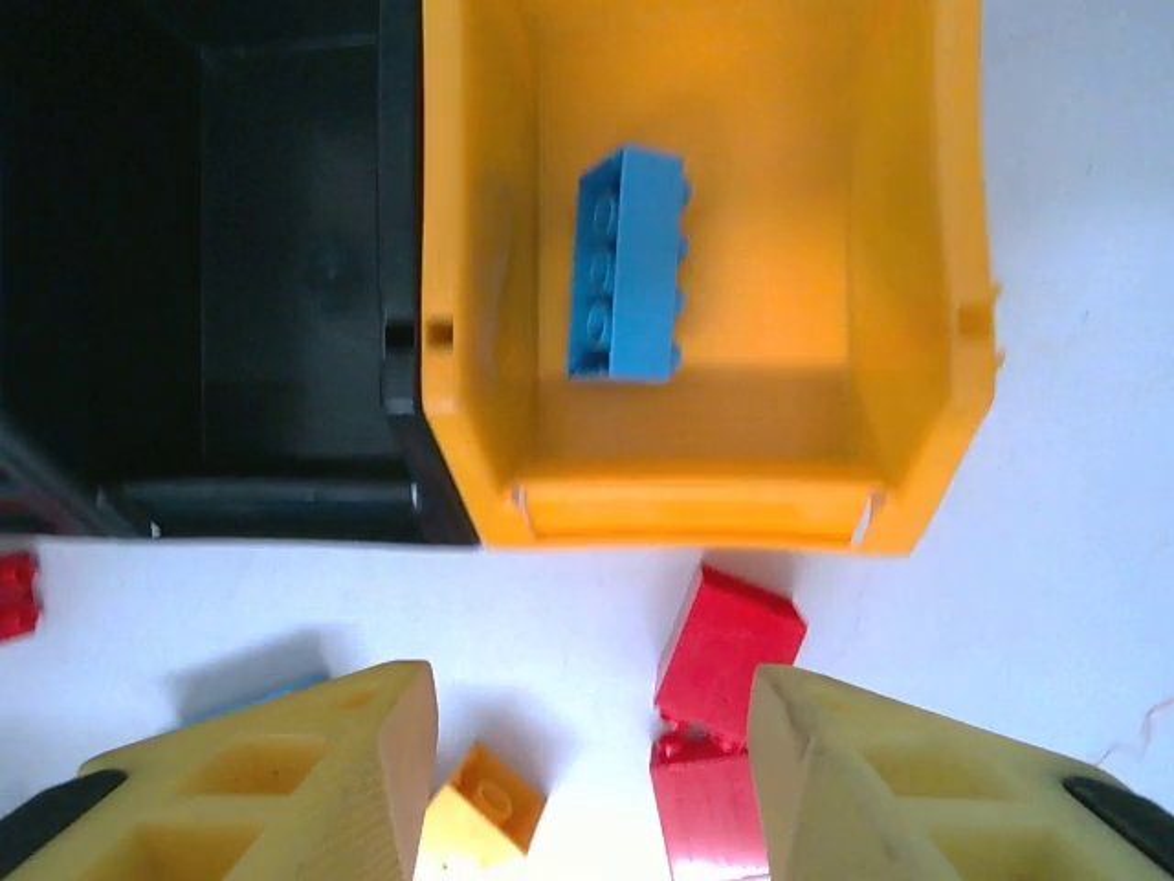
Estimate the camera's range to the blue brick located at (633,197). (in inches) Looks like 7.8 inches.
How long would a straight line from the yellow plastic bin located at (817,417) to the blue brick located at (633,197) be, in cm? They're about 8.8 centimeters apart.
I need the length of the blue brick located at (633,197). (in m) I'd say 0.064 meters.
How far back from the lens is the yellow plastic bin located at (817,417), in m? Around 0.224 meters.
